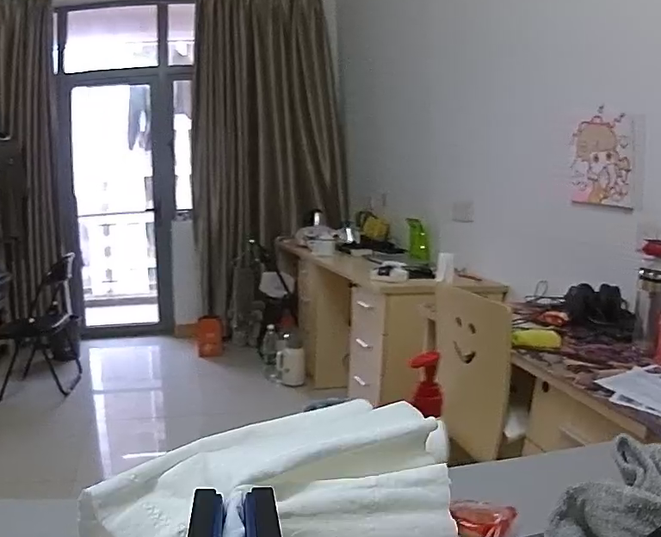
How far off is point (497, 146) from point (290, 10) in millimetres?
2391

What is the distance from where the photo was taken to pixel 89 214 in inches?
145.32

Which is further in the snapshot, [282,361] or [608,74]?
[282,361]

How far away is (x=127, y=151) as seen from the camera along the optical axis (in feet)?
12.24

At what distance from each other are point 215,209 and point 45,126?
139.9 cm

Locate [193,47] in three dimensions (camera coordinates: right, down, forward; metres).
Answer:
(-0.934, -1.680, 3.630)

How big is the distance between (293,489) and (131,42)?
4240 mm

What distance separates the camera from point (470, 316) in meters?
1.32

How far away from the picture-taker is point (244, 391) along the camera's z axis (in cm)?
280.3

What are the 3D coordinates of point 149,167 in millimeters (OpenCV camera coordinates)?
(-1325, -797, 3798)

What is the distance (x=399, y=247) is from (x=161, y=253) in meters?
1.80

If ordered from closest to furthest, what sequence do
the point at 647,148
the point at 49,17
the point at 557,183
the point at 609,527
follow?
the point at 609,527, the point at 647,148, the point at 557,183, the point at 49,17

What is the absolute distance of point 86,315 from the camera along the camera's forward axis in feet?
12.28

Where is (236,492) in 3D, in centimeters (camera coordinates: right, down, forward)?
(-2.1, 5.2, 11.5)

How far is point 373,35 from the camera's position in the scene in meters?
3.33

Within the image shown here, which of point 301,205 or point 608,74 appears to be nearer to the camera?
point 608,74

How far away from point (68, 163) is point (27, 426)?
6.898 feet

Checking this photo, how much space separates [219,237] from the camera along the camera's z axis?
3770mm

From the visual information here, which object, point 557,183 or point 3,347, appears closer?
point 557,183

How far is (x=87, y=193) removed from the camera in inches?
144.24

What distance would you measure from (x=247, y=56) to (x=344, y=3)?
865 mm

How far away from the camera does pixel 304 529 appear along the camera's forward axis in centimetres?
12.2

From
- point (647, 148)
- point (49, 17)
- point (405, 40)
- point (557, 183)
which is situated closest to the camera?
point (647, 148)
